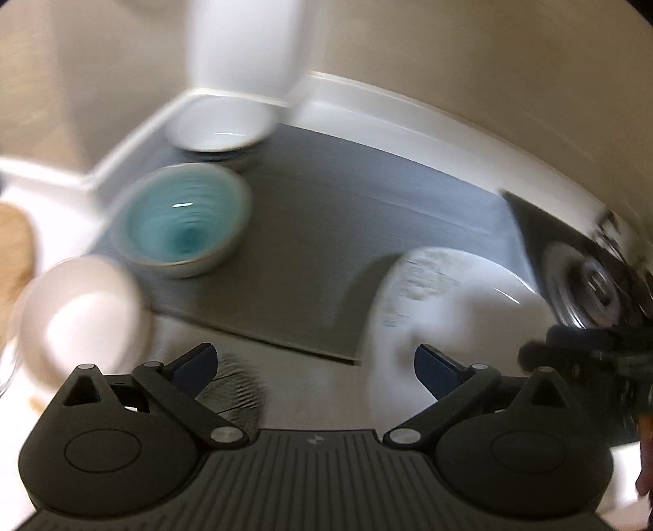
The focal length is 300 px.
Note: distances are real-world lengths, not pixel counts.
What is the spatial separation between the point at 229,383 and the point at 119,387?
135mm

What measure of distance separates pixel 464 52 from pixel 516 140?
0.186 meters

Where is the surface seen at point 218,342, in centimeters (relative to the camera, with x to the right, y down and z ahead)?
(-7.4, 4.7, 22.5)

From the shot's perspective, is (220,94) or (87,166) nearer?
(87,166)

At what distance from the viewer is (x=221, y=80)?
33.4 cm

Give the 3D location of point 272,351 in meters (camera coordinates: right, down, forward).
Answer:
(-0.034, 0.053, 0.227)

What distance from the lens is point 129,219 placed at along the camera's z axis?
0.856ft

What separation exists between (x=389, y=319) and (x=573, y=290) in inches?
12.71

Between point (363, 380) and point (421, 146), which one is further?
point (421, 146)

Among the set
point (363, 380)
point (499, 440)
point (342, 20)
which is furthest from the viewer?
point (342, 20)

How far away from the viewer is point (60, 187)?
0.237 m

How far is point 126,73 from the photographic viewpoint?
236 mm

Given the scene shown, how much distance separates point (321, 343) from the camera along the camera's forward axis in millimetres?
235

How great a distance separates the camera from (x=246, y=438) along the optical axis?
0.202ft

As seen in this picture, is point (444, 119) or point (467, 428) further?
point (444, 119)

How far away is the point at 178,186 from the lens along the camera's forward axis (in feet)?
0.951

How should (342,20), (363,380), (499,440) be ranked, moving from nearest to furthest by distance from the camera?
(499,440) → (363,380) → (342,20)

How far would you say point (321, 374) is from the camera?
0.728 feet

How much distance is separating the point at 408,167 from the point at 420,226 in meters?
0.120

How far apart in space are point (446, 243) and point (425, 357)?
220mm

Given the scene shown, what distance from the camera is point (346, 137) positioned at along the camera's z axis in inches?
16.13

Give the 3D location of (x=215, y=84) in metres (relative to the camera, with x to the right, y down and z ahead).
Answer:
(-0.137, -0.262, 0.341)

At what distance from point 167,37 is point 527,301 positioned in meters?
0.524
